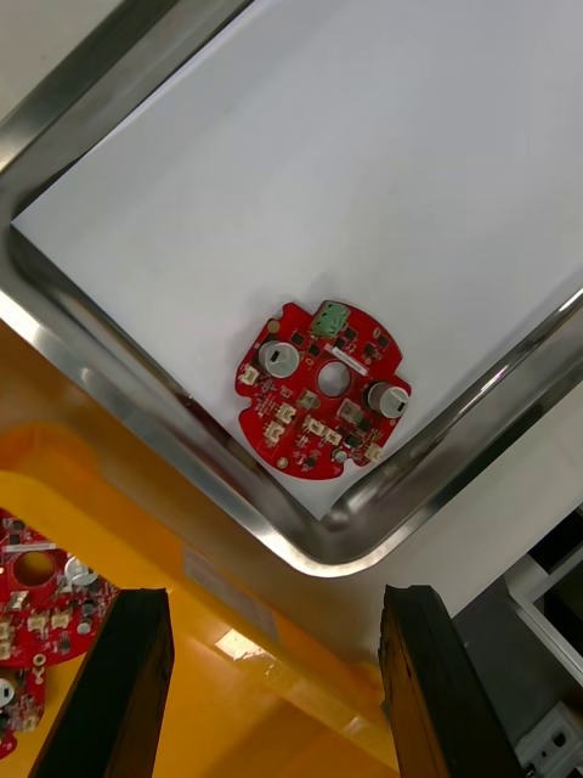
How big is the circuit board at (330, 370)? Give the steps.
Actual size ≈ 9.1 cm
Opposite edges: (280, 470), (361, 310)
Size in the image = √((361 − 280)² + (470 − 310)²) = 179 px
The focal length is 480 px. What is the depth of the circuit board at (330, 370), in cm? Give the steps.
Distance = focal length × actual size / size in the image = 480 × 9.1 / 179 = 24.4 cm
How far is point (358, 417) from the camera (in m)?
0.25
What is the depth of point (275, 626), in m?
0.24
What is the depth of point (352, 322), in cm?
24.2
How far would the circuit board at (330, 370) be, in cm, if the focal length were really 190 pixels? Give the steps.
Distance = focal length × actual size / size in the image = 190 × 9.1 / 179 = 9.7 cm
